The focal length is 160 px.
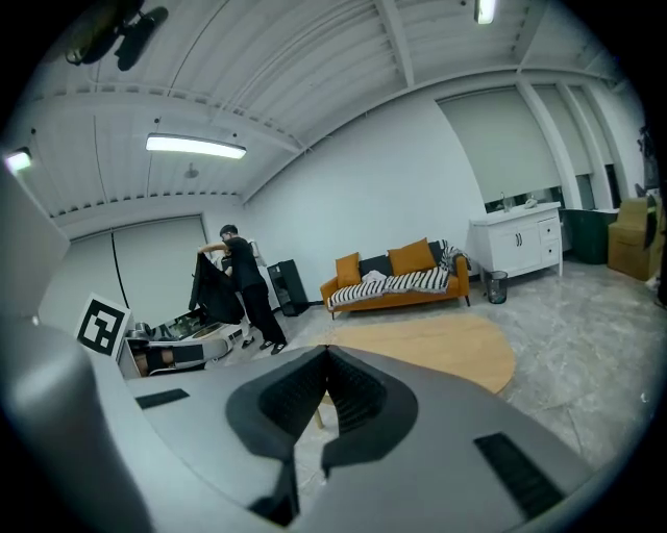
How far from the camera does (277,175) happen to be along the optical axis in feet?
8.811

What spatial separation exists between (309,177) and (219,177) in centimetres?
164.3

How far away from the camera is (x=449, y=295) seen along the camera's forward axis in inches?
50.76

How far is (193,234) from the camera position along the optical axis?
2.403 meters

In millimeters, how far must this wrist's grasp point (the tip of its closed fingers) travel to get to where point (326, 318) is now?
2379

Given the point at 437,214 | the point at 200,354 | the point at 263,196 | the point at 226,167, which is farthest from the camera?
the point at 263,196

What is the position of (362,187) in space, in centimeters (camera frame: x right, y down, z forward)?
(46.7, -115.9, 206.4)

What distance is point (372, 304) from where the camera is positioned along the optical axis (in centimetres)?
174.3

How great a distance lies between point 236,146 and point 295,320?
2.762 meters

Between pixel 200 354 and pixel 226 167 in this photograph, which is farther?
pixel 226 167

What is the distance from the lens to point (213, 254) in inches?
105.88

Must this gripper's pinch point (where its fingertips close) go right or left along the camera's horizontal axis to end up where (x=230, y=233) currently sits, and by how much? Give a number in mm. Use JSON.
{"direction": "left", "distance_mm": 1217}

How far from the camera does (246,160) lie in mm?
2141

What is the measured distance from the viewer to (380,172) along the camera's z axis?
1.881 meters

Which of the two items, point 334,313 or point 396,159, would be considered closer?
point 396,159

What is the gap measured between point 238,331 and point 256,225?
7.545 feet

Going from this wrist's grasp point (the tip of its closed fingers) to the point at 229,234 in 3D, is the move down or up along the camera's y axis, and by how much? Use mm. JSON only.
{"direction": "up", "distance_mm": 484}

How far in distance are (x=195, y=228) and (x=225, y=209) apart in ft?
2.476

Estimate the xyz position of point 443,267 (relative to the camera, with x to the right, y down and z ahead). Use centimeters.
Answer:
(128.0, -2.6, 154.0)

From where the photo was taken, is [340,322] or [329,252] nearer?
[340,322]

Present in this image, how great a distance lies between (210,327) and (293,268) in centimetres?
187.0

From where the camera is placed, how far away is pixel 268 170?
2600 mm

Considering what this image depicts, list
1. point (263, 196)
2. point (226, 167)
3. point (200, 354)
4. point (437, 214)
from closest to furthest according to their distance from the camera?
point (200, 354) → point (437, 214) → point (226, 167) → point (263, 196)

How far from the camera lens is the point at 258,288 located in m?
1.687

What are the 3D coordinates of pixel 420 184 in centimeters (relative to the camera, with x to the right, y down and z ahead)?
(115.7, -107.5, 169.2)

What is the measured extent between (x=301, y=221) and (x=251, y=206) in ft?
4.955

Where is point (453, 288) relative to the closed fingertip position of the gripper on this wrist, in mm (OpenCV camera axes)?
(1185, 132, 1150)
